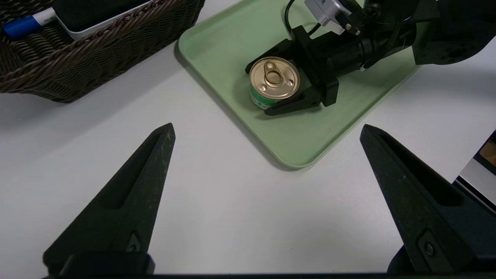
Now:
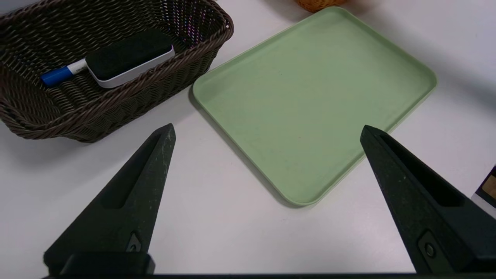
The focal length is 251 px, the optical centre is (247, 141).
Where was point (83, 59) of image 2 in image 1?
[51, 8]
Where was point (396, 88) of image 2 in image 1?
hidden
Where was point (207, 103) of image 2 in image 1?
[195, 60]
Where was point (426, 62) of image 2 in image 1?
hidden
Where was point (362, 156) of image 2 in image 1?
[362, 117]
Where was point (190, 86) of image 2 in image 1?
[176, 41]
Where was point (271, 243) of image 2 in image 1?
[264, 207]
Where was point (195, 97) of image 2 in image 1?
[181, 54]
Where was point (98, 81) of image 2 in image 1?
[70, 33]
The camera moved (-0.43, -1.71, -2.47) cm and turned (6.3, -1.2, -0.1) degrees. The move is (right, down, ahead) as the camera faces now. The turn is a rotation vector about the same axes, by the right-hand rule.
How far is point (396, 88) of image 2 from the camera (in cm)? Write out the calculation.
Match in image 1: hidden, so can't triangulate
Depth by eye: about 44.3 cm
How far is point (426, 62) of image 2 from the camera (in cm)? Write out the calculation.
Match in image 1: hidden, so can't triangulate
Depth by eye: about 48.2 cm
